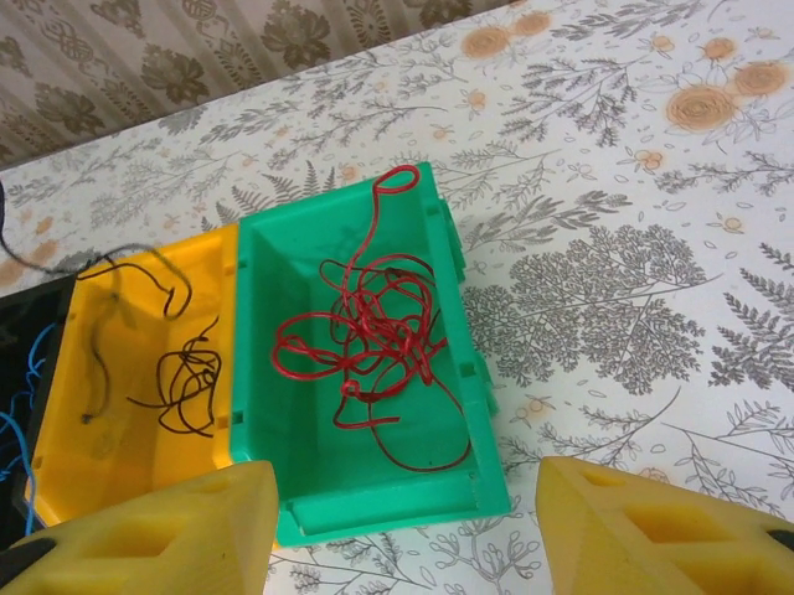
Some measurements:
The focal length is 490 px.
(1) How would you describe where the green bin at (385, 511) is, relative to the fingers, on all three gripper axes?
1: 0.008 metres to the left, 0.122 metres down, 0.099 metres forward
2: 0.008 metres to the left, 0.122 metres up, 0.099 metres forward
Solution: 1: 0.008 metres to the left, 0.122 metres down, 0.099 metres forward
(2) Tell me the sideways offset of the yellow bin at (124, 459) relative to the end effector.
1: 0.173 metres to the right
2: 0.173 metres to the left
Solution: 2: 0.173 metres to the left
(3) What is the projected distance from the fingertips to the yellow bin at (124, 459) along the approach direction?
1: 0.162 metres
2: 1.096 metres
3: 0.306 metres
4: 0.579 metres
Solution: 1: 0.162 metres
